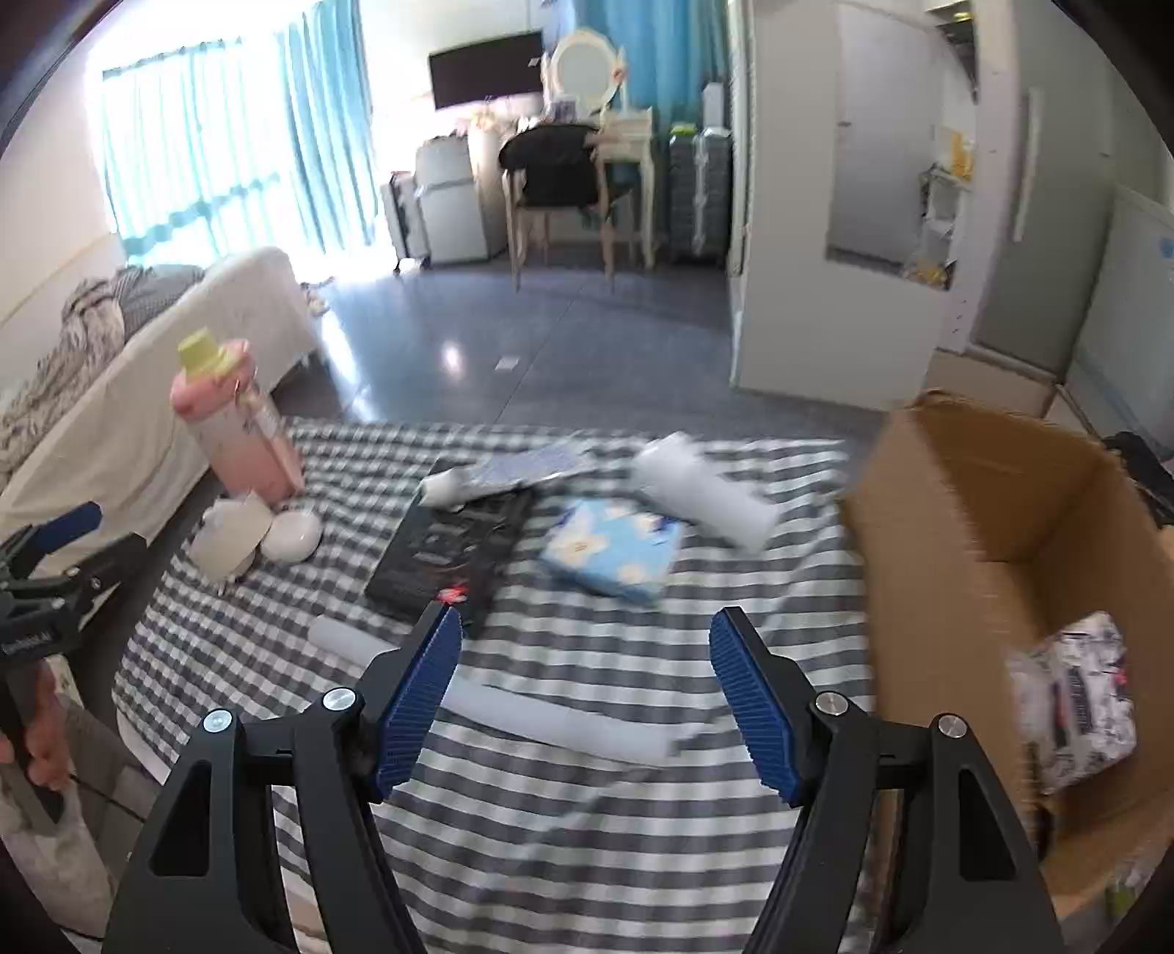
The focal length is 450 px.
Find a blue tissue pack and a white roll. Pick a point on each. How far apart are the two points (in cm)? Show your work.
Blue tissue pack: at (610, 547), depth ≈ 26.4 cm
White roll: at (705, 492), depth ≈ 27.3 cm
Difference across the image ≈ 6.8 cm
Depth difference = 27.3 - 26.4 = 0.9 cm
Total distance = √(difference across the image² + depth difference²) = √(6.8² + 0.9²) = 6.9 cm
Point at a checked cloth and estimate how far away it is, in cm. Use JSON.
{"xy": [558, 830], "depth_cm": 16.8}
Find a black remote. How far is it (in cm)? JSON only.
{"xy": [448, 551], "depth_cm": 26.8}
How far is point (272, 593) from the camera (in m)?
0.28
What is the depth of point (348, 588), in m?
0.28
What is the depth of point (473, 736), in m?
0.21
